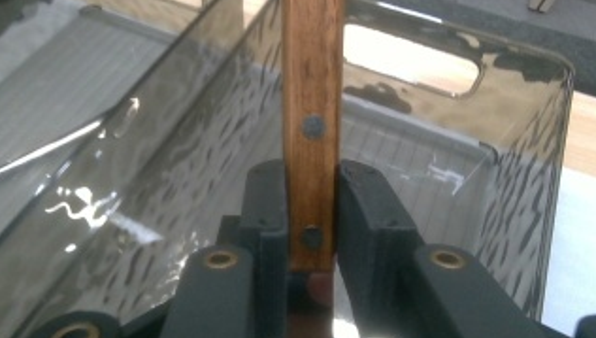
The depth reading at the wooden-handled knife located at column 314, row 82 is 0.086 meters.
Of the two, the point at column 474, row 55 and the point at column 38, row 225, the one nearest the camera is the point at column 38, row 225.
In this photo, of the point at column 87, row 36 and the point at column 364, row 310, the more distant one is the point at column 87, row 36.
